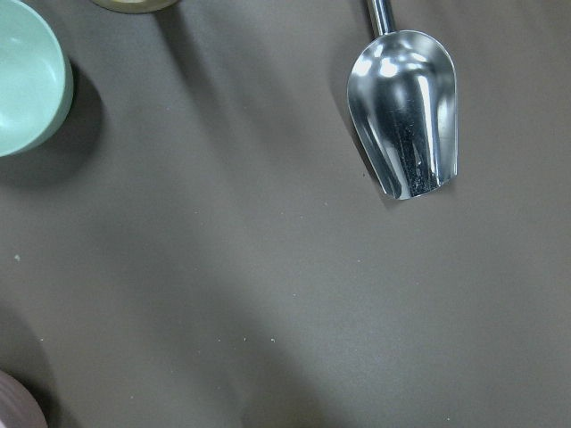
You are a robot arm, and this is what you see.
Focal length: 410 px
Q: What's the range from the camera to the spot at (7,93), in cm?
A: 38 cm.
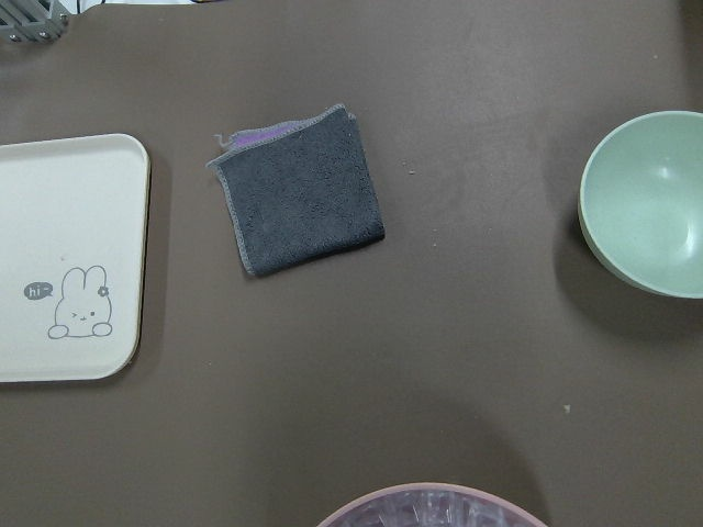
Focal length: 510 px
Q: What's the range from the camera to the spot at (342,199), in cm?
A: 42 cm.
